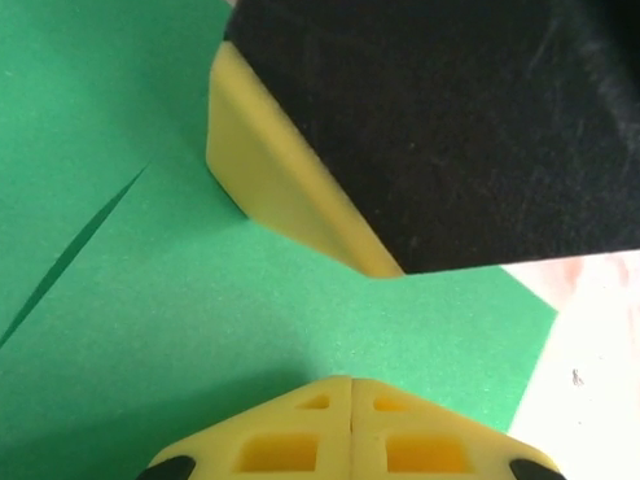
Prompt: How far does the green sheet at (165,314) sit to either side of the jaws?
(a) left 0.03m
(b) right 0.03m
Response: a

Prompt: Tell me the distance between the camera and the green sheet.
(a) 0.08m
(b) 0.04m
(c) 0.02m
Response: a

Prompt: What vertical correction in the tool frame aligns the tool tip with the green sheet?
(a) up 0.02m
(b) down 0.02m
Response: a

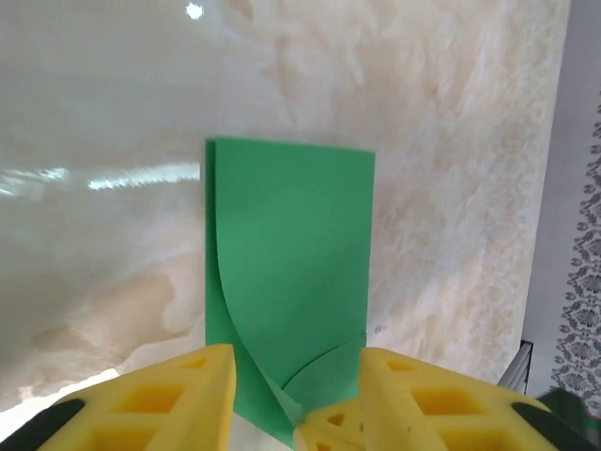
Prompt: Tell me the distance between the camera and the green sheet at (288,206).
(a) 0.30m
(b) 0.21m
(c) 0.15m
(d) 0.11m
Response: c

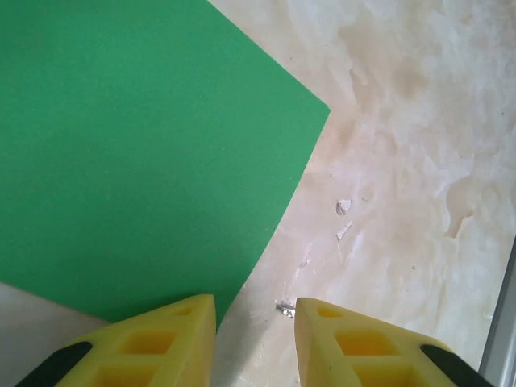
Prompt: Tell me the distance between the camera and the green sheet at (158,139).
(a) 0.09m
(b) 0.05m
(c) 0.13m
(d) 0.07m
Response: a

